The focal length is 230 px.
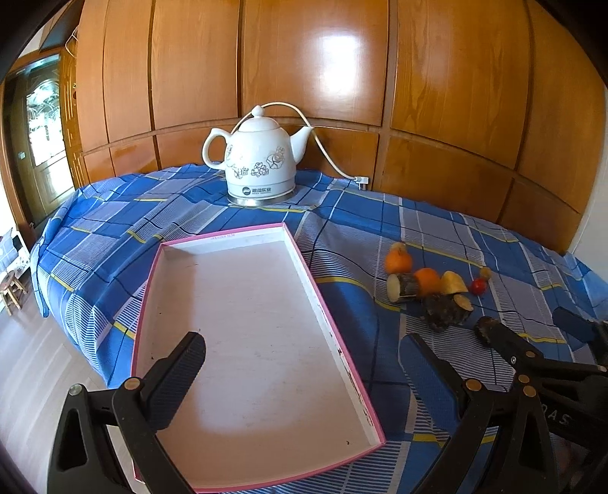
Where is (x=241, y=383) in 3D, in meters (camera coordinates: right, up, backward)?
(-0.053, -0.105, -0.182)

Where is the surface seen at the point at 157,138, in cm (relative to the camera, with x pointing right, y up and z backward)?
(-52.9, 46.0, -64.0)

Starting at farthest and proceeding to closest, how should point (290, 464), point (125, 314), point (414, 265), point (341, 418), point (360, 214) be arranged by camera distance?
point (360, 214) → point (414, 265) → point (125, 314) → point (341, 418) → point (290, 464)

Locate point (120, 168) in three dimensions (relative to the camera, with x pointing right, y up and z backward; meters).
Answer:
(-0.841, 0.447, -0.764)

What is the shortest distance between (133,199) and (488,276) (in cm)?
84.6

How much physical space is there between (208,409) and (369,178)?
0.584m

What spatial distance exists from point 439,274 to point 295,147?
355 mm

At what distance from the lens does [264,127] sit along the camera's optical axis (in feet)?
1.275

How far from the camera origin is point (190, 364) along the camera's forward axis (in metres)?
0.084

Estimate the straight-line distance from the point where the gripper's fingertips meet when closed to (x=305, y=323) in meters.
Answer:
0.109

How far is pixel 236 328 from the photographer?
228 mm

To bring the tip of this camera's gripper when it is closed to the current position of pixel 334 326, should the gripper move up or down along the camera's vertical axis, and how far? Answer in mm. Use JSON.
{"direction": "down", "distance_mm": 20}

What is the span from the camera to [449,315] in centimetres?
22.8

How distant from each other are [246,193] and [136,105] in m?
0.699

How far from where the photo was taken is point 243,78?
46.2cm

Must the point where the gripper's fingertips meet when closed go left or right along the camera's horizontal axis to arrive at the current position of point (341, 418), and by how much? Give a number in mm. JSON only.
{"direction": "right", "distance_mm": 32}

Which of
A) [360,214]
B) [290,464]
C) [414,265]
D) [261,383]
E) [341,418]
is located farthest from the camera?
[360,214]

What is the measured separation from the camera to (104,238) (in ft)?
1.214

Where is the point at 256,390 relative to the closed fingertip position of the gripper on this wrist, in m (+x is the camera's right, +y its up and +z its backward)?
(-0.039, -0.074, -0.048)

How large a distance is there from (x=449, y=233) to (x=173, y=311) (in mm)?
501

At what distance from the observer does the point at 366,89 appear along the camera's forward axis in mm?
416

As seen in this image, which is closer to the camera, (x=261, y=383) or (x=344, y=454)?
(x=344, y=454)

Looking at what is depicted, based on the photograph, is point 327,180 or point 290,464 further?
point 327,180

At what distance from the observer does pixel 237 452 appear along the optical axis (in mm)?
134

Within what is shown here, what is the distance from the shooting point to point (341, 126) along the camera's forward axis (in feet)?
1.638

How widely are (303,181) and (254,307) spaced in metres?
0.409

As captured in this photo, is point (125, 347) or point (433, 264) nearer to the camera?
point (125, 347)
